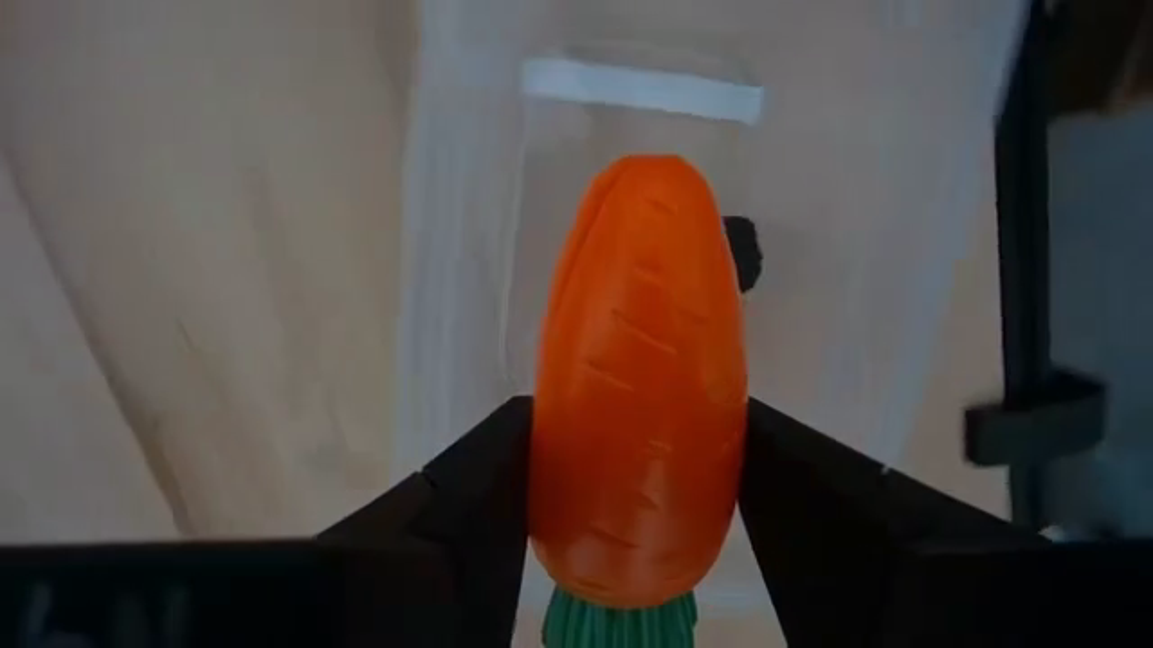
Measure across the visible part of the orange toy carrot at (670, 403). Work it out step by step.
Real size ≈ 3.3 cm
Edge pixels: (535, 398), (746, 407)
Apparent size = √((746 - 535)² + (407 - 398)²) = 211 px
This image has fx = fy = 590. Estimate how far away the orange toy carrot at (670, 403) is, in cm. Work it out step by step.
Depth = focal length × real size / apparent size = 590 × 3.3 / 211 = 9.2 cm
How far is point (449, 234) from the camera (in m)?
0.20
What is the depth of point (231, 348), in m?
0.20
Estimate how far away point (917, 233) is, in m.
0.22
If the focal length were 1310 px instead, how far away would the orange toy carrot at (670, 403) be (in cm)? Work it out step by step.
Depth = focal length × real size / apparent size = 1310 × 3.3 / 211 = 20.5 cm
